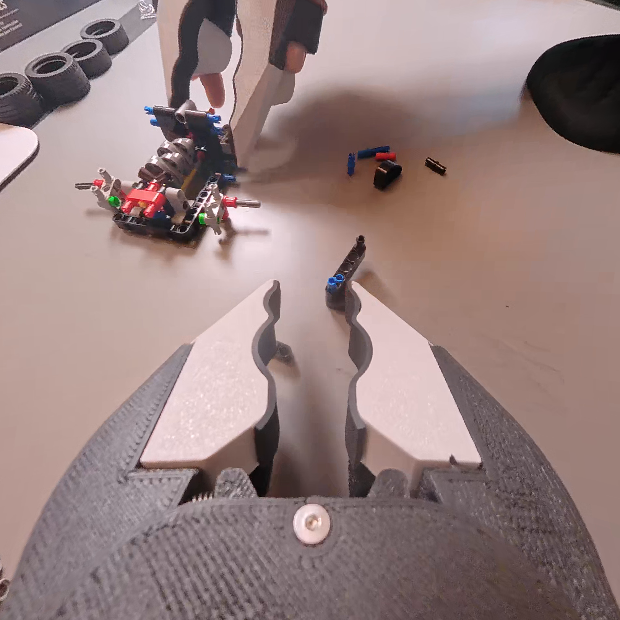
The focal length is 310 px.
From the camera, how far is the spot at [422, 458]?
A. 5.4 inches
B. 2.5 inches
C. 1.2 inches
B
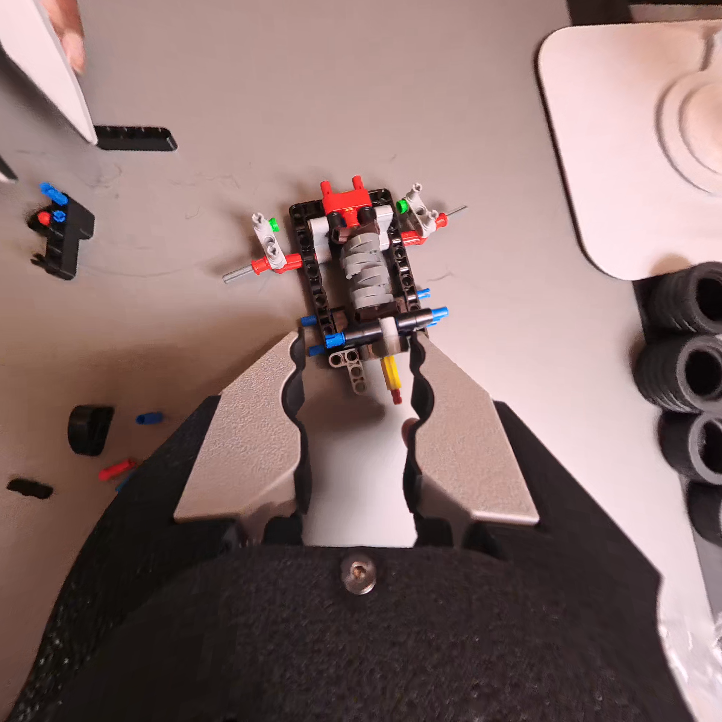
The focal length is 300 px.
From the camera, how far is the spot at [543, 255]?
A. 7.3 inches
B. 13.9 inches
A
